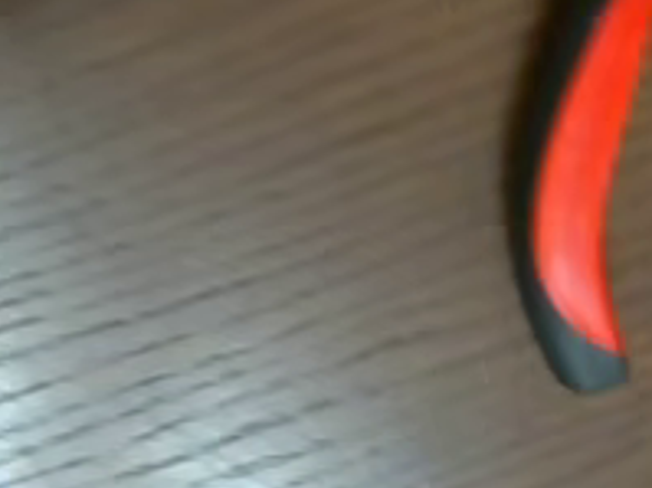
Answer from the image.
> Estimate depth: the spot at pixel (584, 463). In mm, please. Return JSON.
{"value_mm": 184}
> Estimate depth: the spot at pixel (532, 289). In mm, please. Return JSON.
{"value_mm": 160}
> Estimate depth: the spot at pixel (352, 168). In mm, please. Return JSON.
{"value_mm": 157}
